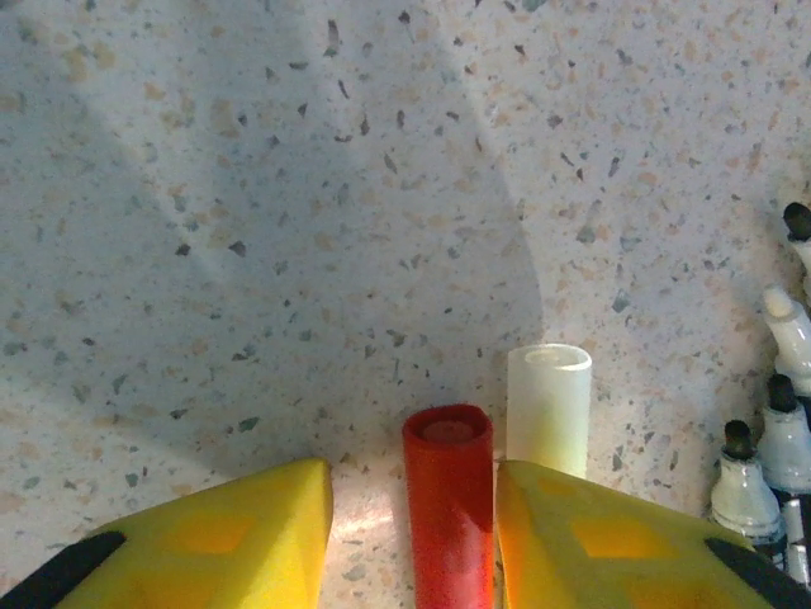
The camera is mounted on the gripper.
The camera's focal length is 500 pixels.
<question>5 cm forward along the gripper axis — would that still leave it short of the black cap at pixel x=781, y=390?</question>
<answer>no</answer>
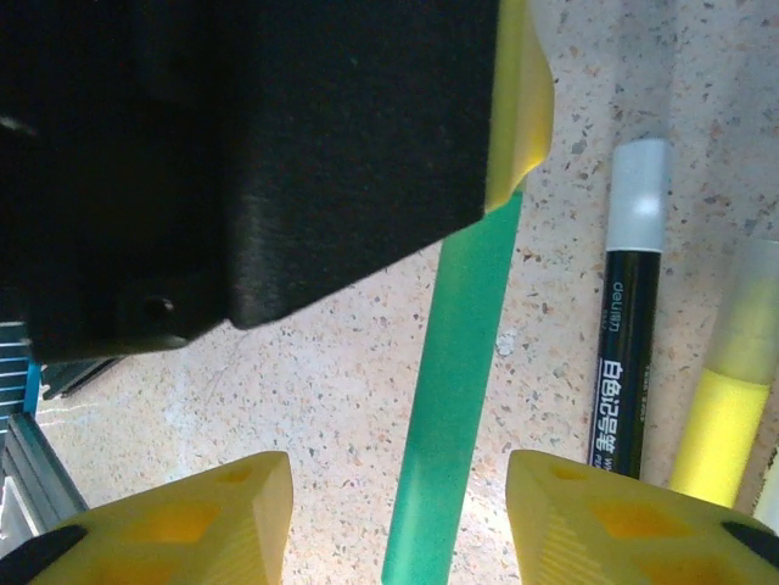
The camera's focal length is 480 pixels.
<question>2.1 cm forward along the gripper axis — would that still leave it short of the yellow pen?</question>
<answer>yes</answer>
